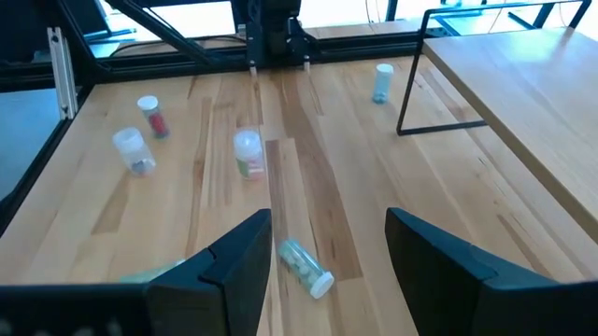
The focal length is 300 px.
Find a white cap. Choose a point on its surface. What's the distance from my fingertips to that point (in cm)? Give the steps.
Where the fingertips would meet: at (335, 220), depth ~ 10.9 cm
White cap: at (324, 281), depth ~ 28.9 cm
Forward = object depth - fingertip depth = 28.9 - 10.9 = 18.0 cm
Right of the fingertips ~ 0.7 cm
Down from the fingertips ~ 8.9 cm
Distance = sqrt(forward**2 + right**2 + down**2) = sqrt(18.0**2 + 0.7**2 + 8.9**2) = 20.1 cm
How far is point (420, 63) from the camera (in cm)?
61.2
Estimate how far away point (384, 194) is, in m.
0.386
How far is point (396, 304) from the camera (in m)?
0.293
